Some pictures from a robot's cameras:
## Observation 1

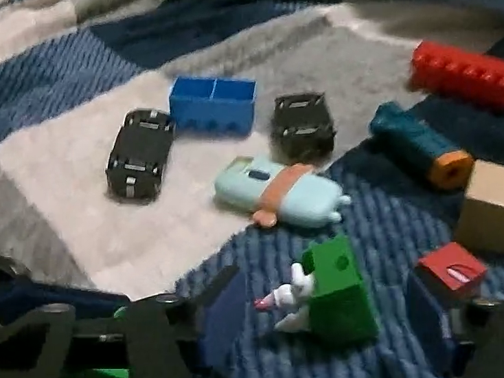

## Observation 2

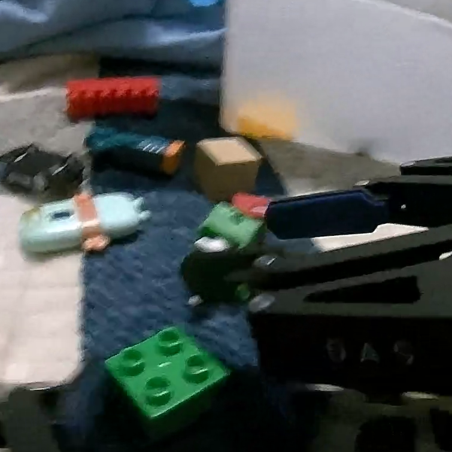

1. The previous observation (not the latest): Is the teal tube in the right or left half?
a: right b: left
a: right
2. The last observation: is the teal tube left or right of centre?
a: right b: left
b: left
